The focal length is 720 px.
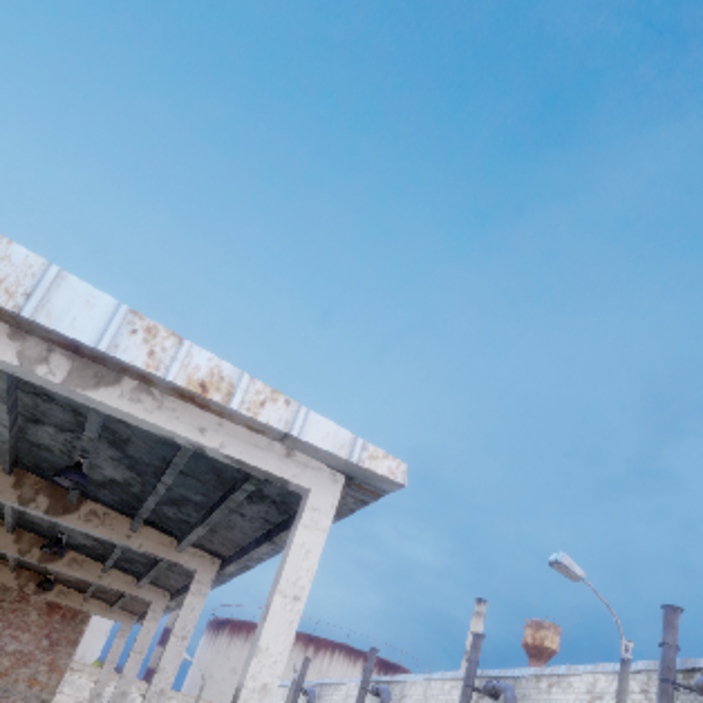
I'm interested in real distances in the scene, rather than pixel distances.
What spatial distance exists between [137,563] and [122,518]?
14.4ft

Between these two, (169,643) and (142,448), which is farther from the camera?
(169,643)

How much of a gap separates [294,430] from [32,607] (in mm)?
21315

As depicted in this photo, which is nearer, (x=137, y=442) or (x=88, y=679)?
(x=137, y=442)

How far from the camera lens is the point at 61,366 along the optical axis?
855 cm

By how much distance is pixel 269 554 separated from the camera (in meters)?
13.9

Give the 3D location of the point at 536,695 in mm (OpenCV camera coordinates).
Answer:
(8554, 15909, 30932)

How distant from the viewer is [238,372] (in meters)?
8.90

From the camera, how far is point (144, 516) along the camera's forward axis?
44.1 ft

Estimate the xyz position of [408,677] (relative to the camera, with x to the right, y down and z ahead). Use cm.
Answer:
(365, 2027, 4241)

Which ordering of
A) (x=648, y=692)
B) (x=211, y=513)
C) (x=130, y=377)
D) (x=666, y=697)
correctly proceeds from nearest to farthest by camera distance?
(x=130, y=377) → (x=211, y=513) → (x=666, y=697) → (x=648, y=692)

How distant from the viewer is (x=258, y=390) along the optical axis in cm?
890

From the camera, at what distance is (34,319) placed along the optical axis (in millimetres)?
8258

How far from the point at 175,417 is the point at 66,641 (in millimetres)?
20805

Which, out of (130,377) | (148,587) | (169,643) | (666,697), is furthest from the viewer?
(666,697)

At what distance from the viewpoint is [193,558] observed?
1496cm

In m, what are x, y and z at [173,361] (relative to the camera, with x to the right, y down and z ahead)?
(-2.02, 0.18, 8.64)

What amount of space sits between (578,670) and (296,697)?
3447 cm

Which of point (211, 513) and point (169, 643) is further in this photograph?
point (169, 643)

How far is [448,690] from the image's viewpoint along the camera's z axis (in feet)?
124

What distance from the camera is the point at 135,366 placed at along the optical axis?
8460 mm

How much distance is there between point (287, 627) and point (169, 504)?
575 cm

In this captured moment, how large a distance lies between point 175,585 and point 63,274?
13.0 m
